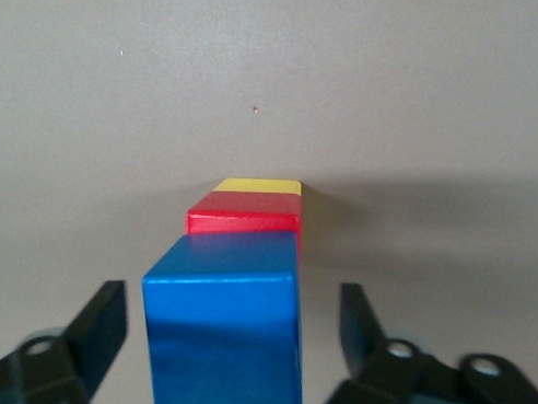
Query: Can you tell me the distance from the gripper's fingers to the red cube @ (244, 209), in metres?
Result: 0.039 metres.
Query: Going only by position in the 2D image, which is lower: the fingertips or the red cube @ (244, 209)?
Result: The fingertips.
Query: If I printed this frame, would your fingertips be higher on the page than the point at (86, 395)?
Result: Yes.
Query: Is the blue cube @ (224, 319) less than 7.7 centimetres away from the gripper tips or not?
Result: Yes.
